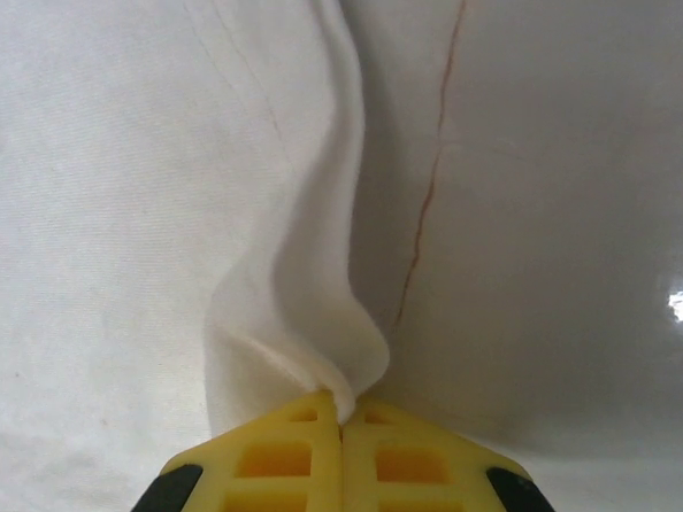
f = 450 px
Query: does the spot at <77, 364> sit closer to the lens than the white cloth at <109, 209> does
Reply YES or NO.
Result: NO
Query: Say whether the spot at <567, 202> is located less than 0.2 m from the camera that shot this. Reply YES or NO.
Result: YES
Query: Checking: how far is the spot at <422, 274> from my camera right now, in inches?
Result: 3.2 in
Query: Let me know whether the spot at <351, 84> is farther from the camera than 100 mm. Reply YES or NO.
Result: NO
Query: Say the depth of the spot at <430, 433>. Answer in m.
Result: 0.074 m
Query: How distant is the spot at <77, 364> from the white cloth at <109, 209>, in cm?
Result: 5.4 cm
